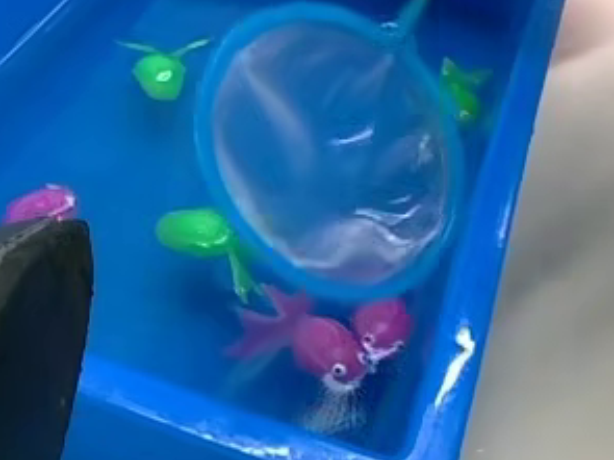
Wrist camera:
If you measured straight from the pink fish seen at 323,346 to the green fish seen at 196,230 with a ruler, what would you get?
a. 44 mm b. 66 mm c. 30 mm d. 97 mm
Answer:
a
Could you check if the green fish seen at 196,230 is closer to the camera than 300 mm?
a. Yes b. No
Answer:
a
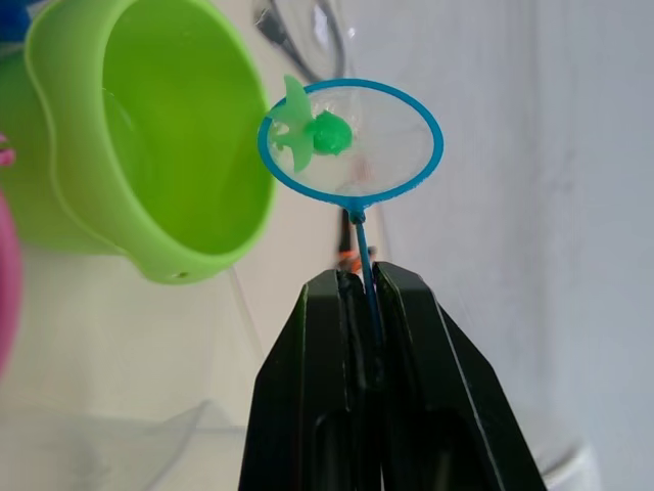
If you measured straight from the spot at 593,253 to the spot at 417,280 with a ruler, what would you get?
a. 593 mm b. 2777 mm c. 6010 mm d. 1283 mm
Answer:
a
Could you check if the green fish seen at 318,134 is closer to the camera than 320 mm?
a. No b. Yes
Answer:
b
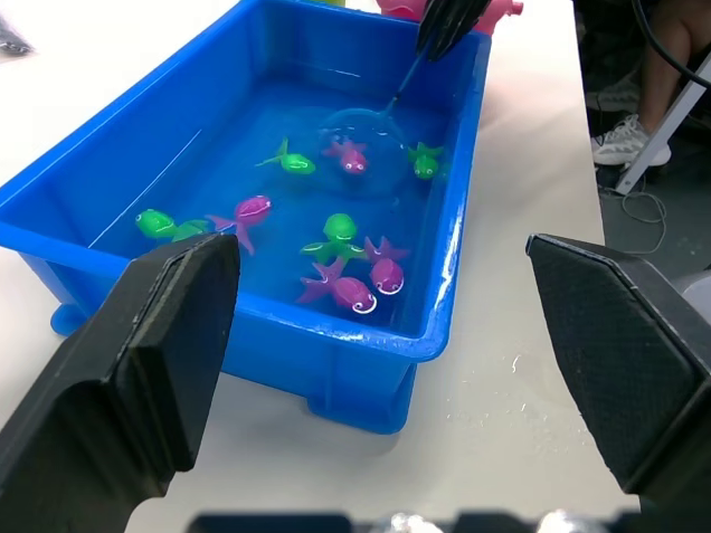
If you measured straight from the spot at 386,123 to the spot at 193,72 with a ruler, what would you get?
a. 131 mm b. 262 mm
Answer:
a
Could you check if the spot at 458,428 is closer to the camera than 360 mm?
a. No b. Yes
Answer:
b
